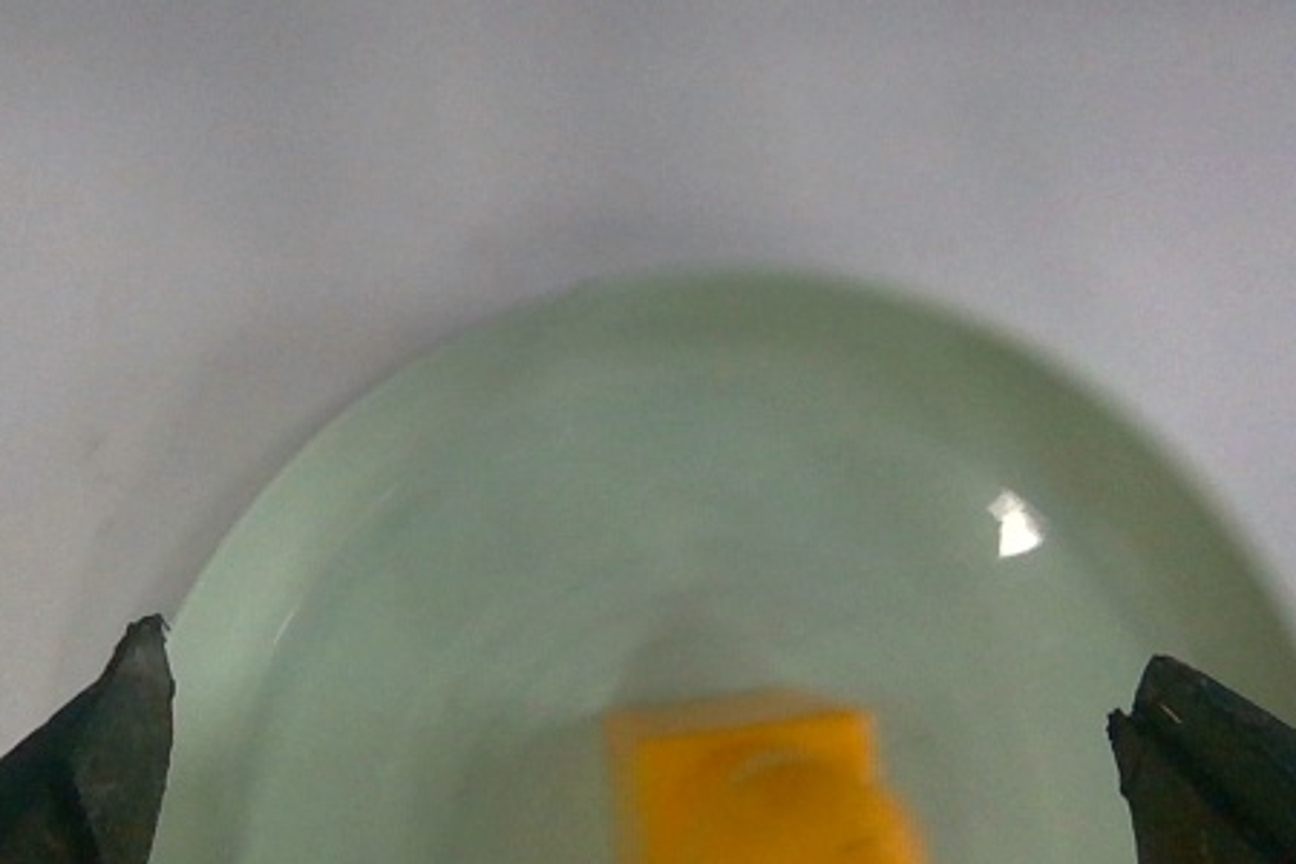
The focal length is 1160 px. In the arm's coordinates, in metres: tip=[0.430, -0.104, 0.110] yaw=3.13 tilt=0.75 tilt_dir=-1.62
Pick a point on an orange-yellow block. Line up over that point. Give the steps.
Orange-yellow block: at (770, 856)
Where the gripper would land: (580, 712)
Offset right in the picture ≈ 0.019 m
Offset up in the picture ≈ -0.018 m
Picture right, in the arm's axes = (cos(yaw), sin(yaw)) = (cos(3.13), sin(3.13)) = (-1.000, 0.012)
Picture up, in the arm's axes = (-sin(yaw), cos(yaw)) = (-0.012, -1.000)
Move = offset right × picture right + offset up × picture up = 0.019 × (-1.000, 0.012) + (-0.018) × (-0.012, -1.000) = (-0.019, 0.018) m
Target = tip + move = (0.430, -0.104) + (-0.019, 0.018) = (0.411, -0.086) m
Distance to move = √((-0.019)² + 0.018²) = 0.026 m
Lined up already (within 0.02 m)? 0.026 ≥ 0.02, so no
